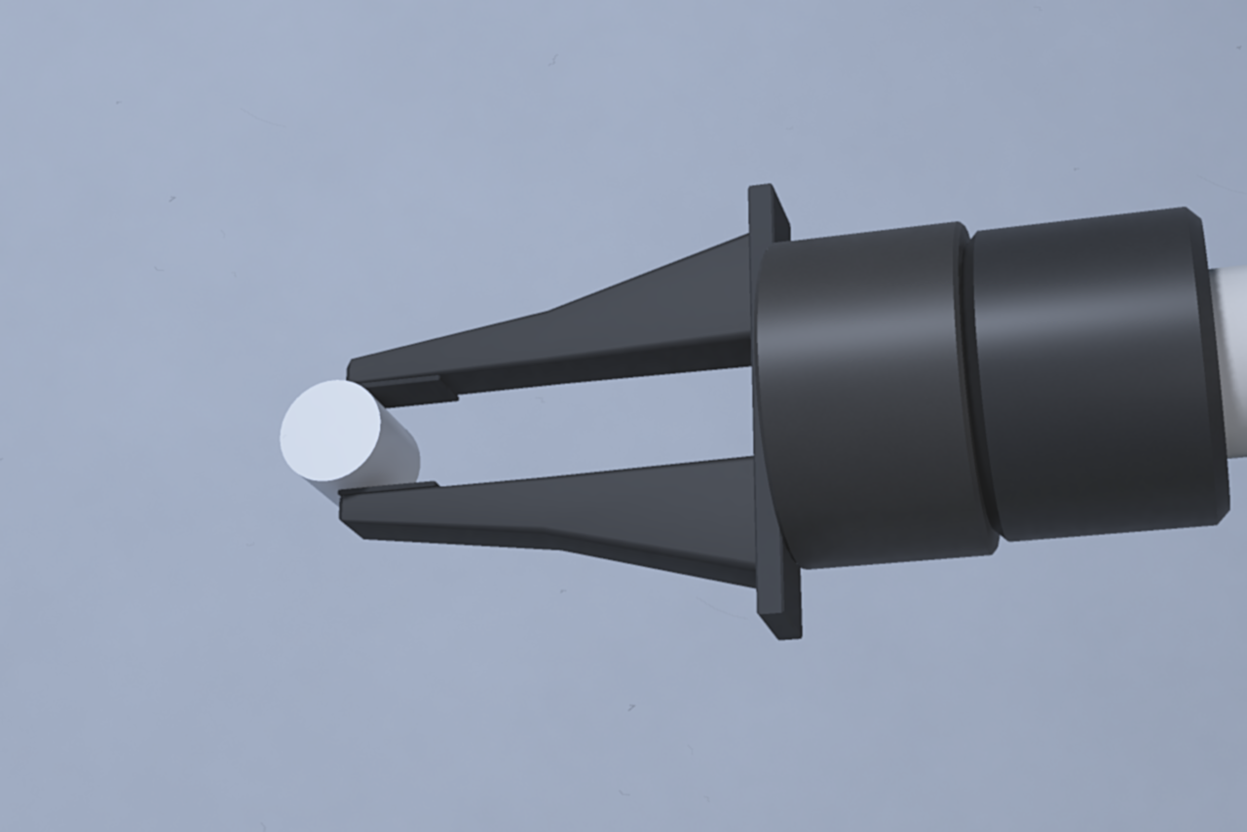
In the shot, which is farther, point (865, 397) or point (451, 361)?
point (451, 361)

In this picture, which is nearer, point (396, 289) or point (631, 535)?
point (631, 535)

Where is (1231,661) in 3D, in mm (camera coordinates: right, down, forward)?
(218, 88, 763)

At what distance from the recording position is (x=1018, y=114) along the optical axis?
0.851 meters

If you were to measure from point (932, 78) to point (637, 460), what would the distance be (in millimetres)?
205

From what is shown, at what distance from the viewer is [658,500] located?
1.552 feet

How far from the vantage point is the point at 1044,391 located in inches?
17.08

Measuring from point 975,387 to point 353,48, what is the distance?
474mm

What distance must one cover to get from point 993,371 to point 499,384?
12.6 centimetres

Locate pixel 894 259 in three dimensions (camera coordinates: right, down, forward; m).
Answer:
(0.058, -0.033, 0.452)

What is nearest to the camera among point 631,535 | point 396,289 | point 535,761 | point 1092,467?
point 1092,467

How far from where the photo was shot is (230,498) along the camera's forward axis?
2.546ft

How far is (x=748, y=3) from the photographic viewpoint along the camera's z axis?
0.868m

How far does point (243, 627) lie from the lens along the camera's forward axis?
29.80 inches

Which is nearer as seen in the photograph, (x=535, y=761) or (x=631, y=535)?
(x=631, y=535)

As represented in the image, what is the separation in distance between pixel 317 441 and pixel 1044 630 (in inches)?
14.05

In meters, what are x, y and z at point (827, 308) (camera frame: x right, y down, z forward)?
(0.043, -0.023, 0.447)

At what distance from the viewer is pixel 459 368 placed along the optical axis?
1.640ft

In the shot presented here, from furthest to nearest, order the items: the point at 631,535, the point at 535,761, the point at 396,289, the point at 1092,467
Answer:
the point at 396,289
the point at 535,761
the point at 631,535
the point at 1092,467

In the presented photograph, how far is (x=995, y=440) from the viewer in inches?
17.26

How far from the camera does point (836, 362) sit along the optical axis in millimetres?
442

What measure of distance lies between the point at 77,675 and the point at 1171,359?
452 millimetres
